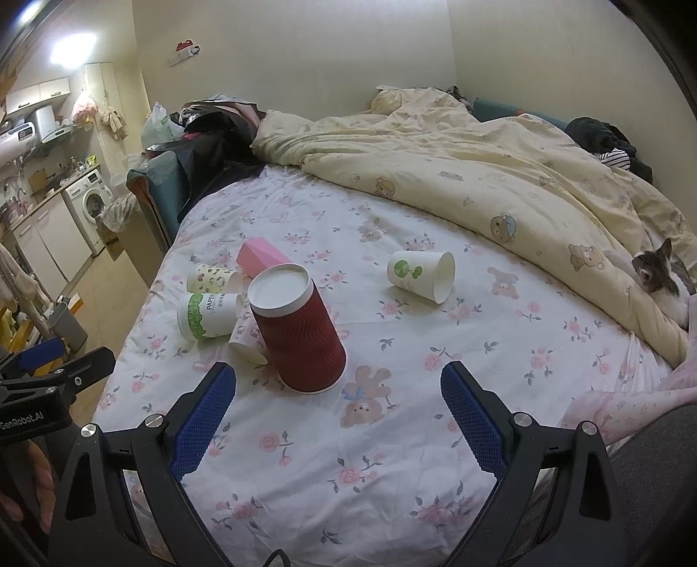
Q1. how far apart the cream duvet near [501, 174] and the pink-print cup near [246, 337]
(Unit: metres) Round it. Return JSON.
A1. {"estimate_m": 0.63}

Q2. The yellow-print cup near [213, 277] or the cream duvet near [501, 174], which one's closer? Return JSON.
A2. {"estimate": "yellow-print cup"}

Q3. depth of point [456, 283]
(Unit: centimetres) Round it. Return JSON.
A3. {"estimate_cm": 37}

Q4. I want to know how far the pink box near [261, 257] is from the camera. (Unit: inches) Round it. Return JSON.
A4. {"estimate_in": 16}

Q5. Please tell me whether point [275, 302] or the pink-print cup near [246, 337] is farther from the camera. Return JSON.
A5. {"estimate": "pink-print cup near [246, 337]"}

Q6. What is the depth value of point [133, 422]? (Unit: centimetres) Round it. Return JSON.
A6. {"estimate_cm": 23}

